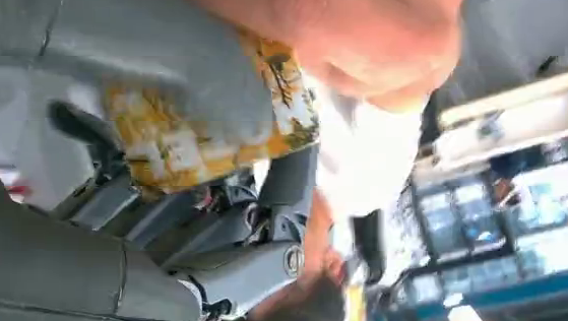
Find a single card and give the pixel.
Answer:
(174, 151)

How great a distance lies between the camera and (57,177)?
1.288 meters

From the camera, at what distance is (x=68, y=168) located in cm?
131.6

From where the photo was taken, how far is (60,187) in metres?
1.285

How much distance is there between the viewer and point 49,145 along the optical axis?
1.303 m

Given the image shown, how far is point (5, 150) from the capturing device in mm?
1314

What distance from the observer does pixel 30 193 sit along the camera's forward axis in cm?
127.0
